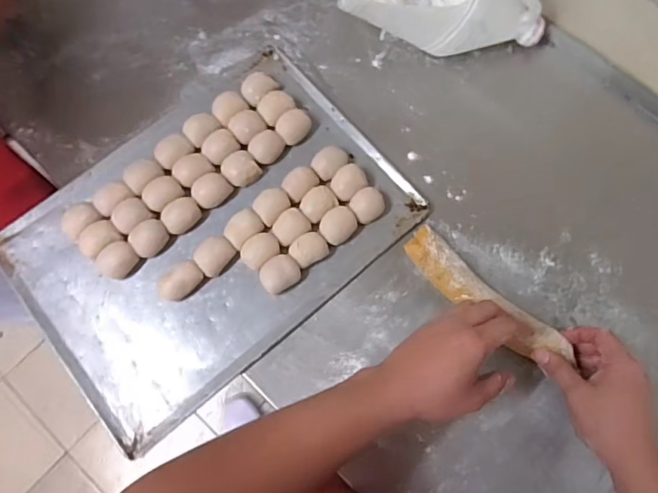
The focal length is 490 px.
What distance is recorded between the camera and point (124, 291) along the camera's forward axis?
2.024 feet

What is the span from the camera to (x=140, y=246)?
60.7 cm

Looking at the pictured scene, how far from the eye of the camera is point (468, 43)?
0.63 metres

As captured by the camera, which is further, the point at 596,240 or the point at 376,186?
the point at 596,240

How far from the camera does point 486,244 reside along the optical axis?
60.8cm

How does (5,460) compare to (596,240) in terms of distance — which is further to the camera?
(5,460)

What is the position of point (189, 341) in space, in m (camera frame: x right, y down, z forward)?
(-0.167, 0.114, 0.598)

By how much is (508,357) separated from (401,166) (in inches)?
10.73

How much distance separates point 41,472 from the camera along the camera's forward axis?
4.501 feet

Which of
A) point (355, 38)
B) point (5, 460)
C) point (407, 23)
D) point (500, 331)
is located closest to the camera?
point (500, 331)

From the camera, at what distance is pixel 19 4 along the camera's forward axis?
0.71 metres

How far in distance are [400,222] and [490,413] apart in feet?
0.80

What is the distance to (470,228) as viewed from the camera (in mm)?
615

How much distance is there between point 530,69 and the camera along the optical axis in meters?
0.70

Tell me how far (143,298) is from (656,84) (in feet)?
2.33

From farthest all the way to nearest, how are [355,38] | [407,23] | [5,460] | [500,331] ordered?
[5,460] → [355,38] → [407,23] → [500,331]

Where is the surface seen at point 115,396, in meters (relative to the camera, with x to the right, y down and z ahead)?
(-0.244, 0.173, 0.576)

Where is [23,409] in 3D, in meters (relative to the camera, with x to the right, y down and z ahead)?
(-0.858, 0.459, 1.422)

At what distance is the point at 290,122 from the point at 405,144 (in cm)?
15.5

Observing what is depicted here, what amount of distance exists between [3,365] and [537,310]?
57.62 inches

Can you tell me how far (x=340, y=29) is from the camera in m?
0.72

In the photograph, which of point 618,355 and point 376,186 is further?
point 376,186

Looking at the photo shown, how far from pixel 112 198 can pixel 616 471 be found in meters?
0.62
